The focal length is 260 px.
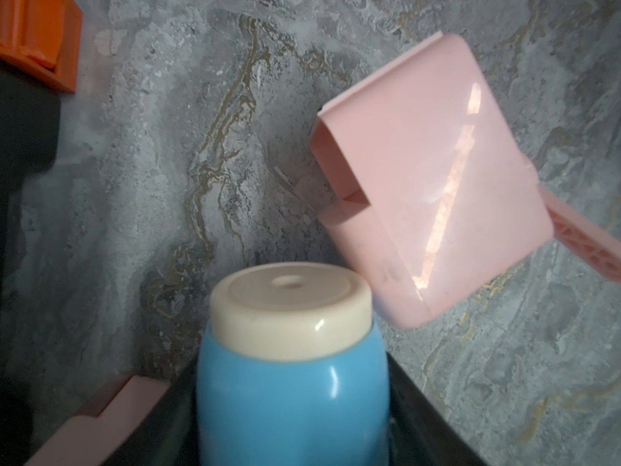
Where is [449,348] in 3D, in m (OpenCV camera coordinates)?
(0.077, 0.060, 0.154)

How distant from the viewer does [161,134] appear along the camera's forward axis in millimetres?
125

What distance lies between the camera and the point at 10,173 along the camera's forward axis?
95 mm

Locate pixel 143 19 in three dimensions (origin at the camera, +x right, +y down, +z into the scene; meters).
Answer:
(-0.081, -0.097, 0.117)

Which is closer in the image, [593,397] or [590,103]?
[590,103]

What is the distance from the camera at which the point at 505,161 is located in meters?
0.084

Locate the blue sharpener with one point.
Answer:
[292,402]

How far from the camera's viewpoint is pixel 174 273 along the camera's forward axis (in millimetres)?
136

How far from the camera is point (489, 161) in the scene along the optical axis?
0.084 metres

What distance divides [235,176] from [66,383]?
143mm

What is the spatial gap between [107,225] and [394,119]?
14.4 centimetres

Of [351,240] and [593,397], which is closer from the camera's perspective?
[351,240]

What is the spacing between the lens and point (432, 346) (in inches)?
6.01

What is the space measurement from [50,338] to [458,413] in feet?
0.760

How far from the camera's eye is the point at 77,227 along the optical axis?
0.424 ft

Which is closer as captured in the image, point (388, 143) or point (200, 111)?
point (388, 143)

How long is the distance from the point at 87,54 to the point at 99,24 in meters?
0.015

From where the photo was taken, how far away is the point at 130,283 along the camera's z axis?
13.5 centimetres
